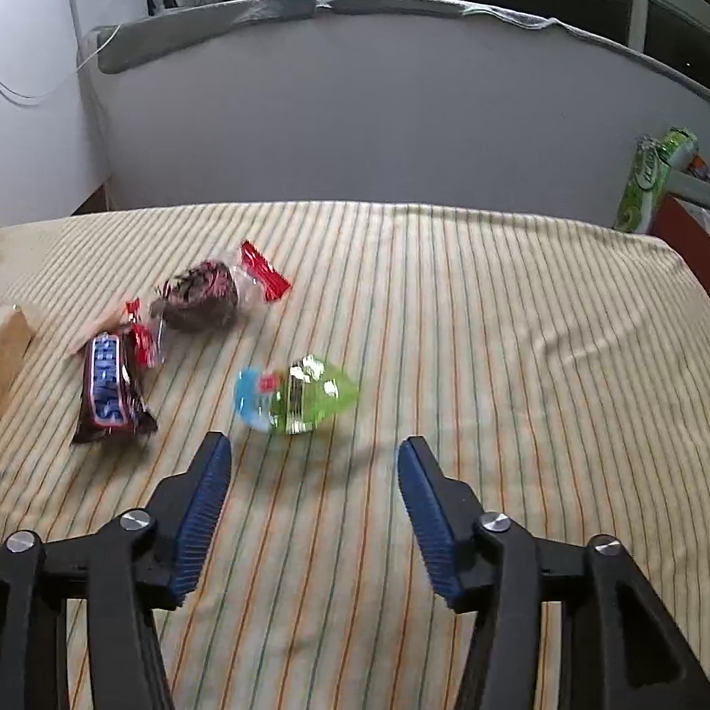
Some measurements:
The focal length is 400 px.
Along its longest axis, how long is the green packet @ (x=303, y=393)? 5.5 centimetres
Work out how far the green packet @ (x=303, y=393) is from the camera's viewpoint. 16.3 centimetres
